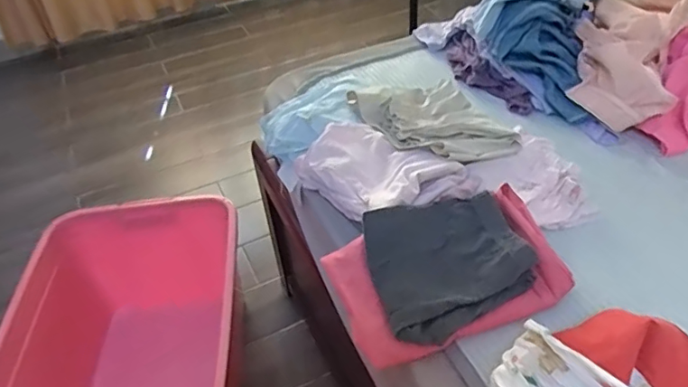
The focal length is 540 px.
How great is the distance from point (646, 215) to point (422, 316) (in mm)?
332

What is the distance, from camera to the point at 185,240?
1256mm

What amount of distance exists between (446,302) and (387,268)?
0.07 metres

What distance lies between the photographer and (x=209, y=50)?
7.648 feet

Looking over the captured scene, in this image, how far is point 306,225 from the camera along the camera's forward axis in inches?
33.99

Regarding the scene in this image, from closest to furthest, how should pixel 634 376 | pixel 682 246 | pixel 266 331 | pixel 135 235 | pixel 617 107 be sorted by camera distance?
pixel 634 376
pixel 682 246
pixel 617 107
pixel 135 235
pixel 266 331

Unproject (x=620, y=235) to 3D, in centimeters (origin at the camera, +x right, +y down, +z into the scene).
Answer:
(33.9, 5.1, 66.2)

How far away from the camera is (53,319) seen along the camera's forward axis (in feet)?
4.06

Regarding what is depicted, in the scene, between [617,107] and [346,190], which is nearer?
[346,190]

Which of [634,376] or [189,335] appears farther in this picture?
[189,335]

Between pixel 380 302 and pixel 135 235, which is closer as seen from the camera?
pixel 380 302

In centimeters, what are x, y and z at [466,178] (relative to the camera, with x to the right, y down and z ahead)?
(16.0, -1.9, 70.5)

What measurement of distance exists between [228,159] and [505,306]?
1245 mm

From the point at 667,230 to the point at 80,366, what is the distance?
125.8 cm

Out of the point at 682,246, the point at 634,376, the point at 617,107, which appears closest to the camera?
the point at 634,376

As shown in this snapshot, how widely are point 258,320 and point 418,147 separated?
747mm

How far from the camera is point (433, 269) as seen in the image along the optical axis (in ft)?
1.98

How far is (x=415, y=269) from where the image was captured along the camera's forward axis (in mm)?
605

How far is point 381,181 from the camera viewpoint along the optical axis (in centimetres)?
72.5

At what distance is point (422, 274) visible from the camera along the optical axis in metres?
0.60

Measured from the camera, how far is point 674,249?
0.65 m

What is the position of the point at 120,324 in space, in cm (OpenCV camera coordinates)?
(-53.9, 31.5, 130.2)

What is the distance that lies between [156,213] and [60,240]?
0.20 metres
